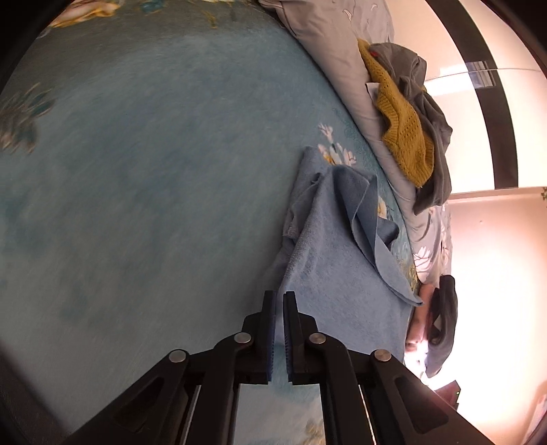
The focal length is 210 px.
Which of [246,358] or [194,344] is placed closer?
[246,358]

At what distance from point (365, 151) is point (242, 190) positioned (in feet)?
0.93

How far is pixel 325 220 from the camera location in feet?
0.69

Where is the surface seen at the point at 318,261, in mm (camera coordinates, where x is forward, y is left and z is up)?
(196, -40, -22)

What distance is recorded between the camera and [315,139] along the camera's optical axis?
9.45 inches

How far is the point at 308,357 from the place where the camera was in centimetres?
7.5

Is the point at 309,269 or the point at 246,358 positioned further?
the point at 309,269

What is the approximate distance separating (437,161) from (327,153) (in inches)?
9.80

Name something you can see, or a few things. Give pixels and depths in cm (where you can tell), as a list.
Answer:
- light blue terry towel (328, 246): 20.7 cm
- teal floral blanket (143, 164)

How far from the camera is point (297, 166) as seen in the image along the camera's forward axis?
214mm

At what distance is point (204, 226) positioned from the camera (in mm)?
147

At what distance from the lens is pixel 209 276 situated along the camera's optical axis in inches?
5.76

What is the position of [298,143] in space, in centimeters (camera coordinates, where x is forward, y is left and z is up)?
(21.9, -2.6, 10.6)

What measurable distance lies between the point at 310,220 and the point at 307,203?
19 millimetres

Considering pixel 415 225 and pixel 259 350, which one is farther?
pixel 415 225

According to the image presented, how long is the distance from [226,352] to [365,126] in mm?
379

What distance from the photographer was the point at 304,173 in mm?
216

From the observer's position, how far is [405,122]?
0.27 meters
